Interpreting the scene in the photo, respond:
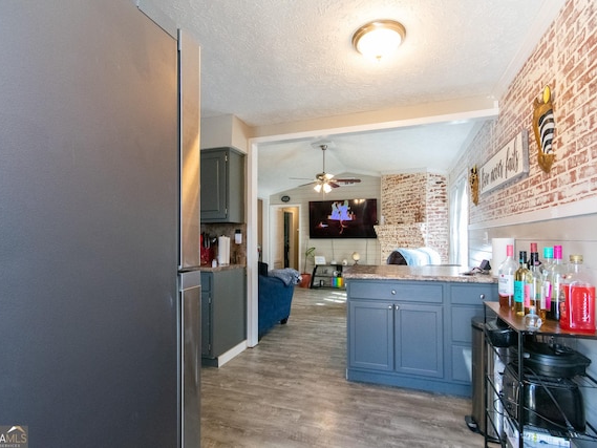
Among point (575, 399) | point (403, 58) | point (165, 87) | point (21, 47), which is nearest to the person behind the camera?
point (21, 47)

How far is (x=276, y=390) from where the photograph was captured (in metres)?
2.58

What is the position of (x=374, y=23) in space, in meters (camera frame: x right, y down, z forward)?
(0.48, -1.26, 1.96)

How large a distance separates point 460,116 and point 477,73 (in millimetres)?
490

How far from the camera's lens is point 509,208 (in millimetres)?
2602

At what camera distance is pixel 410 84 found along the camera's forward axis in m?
2.76

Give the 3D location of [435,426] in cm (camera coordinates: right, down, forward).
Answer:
(93, 137, 210)

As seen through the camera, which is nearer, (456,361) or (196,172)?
(196,172)

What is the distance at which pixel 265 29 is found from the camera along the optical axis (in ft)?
6.72

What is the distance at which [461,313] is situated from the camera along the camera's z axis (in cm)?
251

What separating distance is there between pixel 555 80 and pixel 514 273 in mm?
1158

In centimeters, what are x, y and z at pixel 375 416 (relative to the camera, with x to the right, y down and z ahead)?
(55, 137, 222)

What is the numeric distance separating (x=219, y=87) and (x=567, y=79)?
250cm

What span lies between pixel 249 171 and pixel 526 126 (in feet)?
8.70

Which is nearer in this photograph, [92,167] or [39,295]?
[39,295]

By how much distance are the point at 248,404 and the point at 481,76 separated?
3.26 meters

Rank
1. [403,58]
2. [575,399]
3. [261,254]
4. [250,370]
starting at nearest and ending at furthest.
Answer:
[575,399] < [403,58] < [250,370] < [261,254]

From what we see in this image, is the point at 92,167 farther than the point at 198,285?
No

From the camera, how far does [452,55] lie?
231cm

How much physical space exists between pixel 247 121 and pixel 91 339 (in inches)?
131

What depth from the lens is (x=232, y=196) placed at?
3.48 metres

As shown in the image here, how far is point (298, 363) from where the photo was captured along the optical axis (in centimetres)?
313

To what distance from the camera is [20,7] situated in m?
0.50
